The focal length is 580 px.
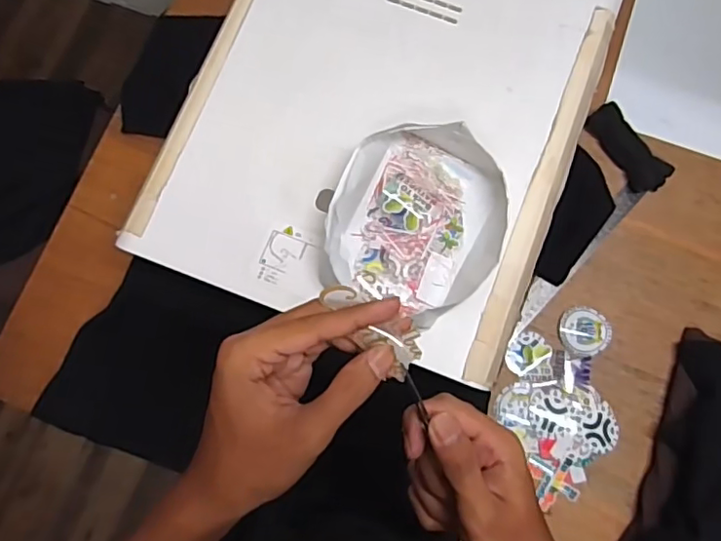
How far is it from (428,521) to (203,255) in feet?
1.118

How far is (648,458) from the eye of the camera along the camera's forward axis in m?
0.690

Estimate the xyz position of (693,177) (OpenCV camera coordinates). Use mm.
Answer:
(437, -122, 740)

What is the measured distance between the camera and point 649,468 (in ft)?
2.246

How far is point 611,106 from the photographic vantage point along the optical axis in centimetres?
74.9

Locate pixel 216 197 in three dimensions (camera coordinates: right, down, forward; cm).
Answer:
(-14.7, -7.6, 59.4)

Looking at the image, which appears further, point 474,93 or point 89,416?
point 89,416

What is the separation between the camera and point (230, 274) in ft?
1.923

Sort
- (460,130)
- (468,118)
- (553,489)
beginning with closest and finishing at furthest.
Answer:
(460,130)
(468,118)
(553,489)

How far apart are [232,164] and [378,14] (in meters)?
0.231

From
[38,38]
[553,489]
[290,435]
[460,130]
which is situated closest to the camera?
[290,435]

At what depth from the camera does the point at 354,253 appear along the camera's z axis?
0.569 metres

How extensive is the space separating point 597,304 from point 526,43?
33.3 cm

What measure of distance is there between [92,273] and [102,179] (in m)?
0.125

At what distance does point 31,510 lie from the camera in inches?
57.93

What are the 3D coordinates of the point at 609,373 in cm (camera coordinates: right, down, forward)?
(30.9, 12.7, 71.5)

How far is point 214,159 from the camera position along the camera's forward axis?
0.600m

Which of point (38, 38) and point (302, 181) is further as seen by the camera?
point (38, 38)

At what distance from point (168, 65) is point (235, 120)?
0.269 meters

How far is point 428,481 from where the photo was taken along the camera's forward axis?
366 mm

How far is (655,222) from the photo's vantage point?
744 mm

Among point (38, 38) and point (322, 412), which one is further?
point (38, 38)

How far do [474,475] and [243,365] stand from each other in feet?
0.485
